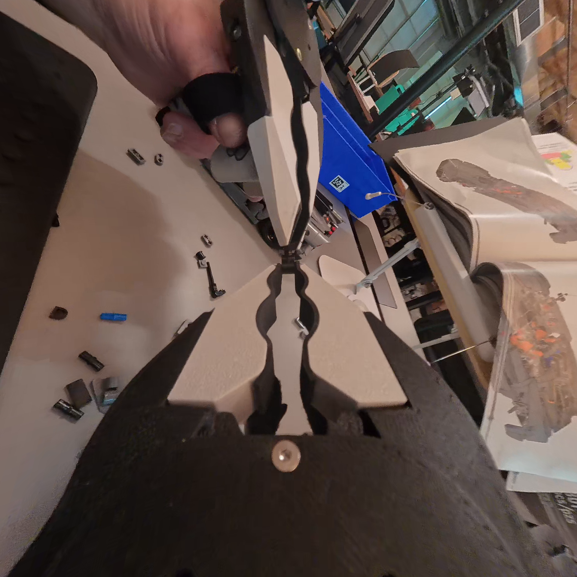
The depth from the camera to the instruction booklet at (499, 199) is 30.4cm.
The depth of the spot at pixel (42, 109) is 19.1cm.
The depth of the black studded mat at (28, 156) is 17.2cm.
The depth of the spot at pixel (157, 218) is 24.4cm.
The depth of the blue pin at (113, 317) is 17.9cm.
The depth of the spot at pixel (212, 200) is 30.7cm.
